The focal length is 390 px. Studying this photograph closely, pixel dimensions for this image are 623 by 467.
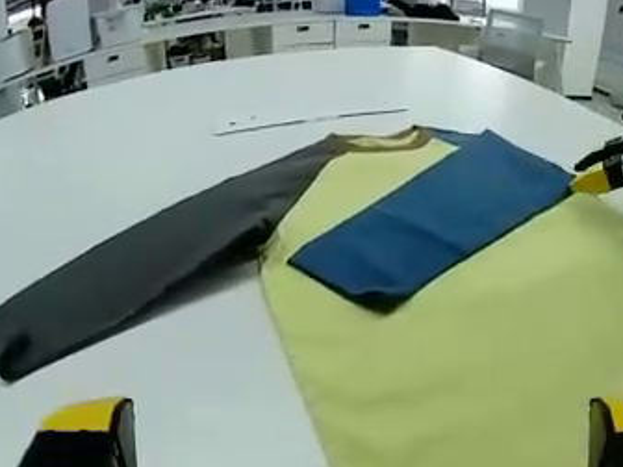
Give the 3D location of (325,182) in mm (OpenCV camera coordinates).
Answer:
(13, -49, 377)

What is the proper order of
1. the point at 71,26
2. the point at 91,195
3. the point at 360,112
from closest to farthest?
the point at 91,195 → the point at 360,112 → the point at 71,26

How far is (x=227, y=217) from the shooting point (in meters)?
0.331

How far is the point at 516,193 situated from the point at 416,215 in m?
0.117

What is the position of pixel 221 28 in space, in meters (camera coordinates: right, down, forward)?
(-0.581, -1.248, 2.131)

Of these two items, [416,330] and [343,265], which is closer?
[416,330]

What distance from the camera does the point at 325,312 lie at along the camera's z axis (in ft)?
0.802

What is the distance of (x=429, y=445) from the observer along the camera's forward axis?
165mm

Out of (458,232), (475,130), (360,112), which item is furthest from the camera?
(360,112)

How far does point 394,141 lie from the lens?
45.5 cm

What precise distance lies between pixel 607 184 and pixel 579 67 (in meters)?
4.565

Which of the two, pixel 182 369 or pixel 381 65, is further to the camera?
pixel 381 65

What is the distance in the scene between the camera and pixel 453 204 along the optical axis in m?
0.333

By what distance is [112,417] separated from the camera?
87 mm

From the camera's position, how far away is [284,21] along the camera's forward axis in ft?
6.976

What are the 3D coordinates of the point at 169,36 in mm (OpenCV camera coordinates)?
(-868, -1156, 2004)

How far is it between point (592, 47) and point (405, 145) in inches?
185.46

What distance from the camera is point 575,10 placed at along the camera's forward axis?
302.0cm

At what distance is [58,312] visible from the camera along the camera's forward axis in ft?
0.818

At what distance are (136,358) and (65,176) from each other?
1.161 feet

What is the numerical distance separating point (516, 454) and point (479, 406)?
0.035 metres

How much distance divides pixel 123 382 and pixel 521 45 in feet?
9.863
